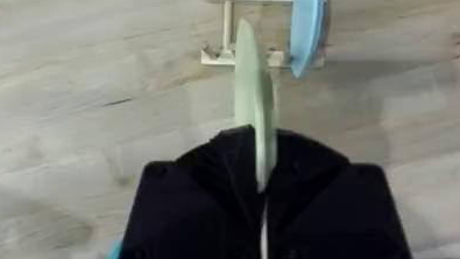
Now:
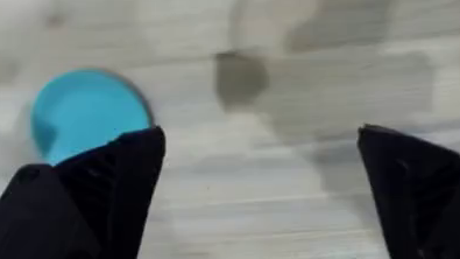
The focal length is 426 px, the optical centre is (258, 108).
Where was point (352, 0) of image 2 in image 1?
[379, 129]
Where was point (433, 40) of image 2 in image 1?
[459, 152]
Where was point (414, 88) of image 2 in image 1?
[452, 198]
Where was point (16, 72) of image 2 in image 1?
[91, 234]
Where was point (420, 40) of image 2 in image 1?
[447, 154]
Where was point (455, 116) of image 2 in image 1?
out of view
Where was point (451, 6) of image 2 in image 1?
out of view
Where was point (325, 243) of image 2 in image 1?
out of view
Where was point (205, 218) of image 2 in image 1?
out of view
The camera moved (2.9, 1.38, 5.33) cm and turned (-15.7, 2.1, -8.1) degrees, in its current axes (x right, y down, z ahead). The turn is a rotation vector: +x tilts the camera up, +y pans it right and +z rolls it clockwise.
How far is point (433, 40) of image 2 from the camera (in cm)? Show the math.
Same point in image 1: (459, 152)
Lens distortion: small
With the camera's turn undone = (459, 152) rotated by (15.7, -2.1, 8.1) degrees = (440, 62)
Shift in y = 62 - 40 = 22 px
Pixels from centre = 62 - 108 = -46 px
Depth = (focal length · move down - pixels from centre · move ahead) / shift = (426 · 1.38 - (-46) · 5.33) / 22 = (587.88 - (-245.18)) / 22 = 833.06 / 22 = 37.9 cm
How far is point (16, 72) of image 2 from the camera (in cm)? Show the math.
Same point in image 1: (91, 234)
Lens distortion: small
With the camera's turn undone = (91, 234) rotated by (15.7, -2.1, 8.1) degrees = (71, 90)
Shift in x = 71 - 16 = 55 px
Pixels from centre = 71 - 258 = -187 px
Depth = (focal length · move right - pixels from centre · move ahead) / shift = (426 · 2.9 - (-187) · 5.33) / 55 = (1235.4 - (-996.71)) / 55 = 2232.11 / 55 = 40.6 cm
